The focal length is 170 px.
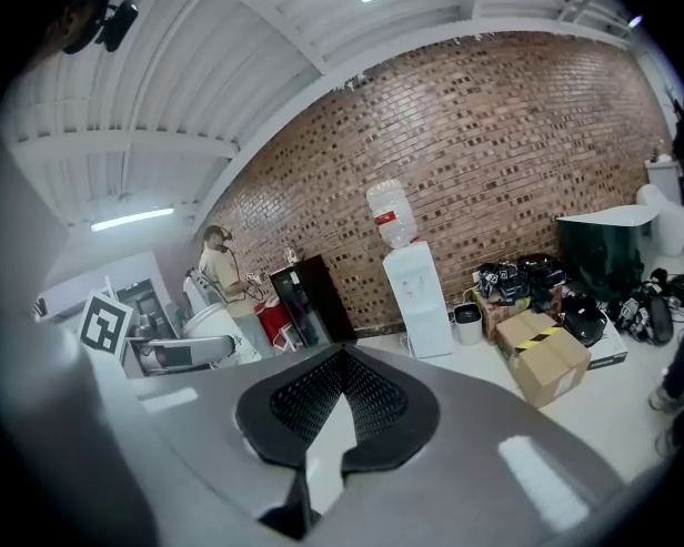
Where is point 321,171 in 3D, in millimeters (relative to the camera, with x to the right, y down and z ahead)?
(-195, -947, 1407)

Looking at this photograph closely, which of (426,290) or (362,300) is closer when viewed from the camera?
(426,290)

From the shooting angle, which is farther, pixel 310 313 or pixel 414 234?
pixel 310 313

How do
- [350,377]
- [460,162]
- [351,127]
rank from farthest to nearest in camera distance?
[351,127] > [460,162] > [350,377]

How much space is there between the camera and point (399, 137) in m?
1.061

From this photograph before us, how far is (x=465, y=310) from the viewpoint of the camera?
3.835 ft

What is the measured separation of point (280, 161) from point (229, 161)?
3.486 ft

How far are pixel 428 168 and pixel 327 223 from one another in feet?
3.263

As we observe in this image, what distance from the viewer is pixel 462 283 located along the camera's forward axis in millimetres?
1236

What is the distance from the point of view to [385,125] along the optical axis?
1064 mm

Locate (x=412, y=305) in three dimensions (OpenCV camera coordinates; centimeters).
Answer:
(46.4, 21.4, 104.7)

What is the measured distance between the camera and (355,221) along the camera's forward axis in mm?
1438

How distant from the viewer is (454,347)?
1.083 meters

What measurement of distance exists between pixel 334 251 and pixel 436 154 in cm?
121.0

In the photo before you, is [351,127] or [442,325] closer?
[442,325]

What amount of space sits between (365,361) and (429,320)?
112.9cm

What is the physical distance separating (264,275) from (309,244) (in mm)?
893

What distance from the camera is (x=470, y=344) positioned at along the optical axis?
3.316 ft

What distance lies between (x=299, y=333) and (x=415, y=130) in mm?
2066

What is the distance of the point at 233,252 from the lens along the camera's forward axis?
232.5 cm

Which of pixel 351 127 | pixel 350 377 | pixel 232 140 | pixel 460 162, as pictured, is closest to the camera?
pixel 350 377

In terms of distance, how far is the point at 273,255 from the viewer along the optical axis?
1977 mm

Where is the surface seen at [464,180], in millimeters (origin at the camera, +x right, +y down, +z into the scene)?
(918, -699, 985)
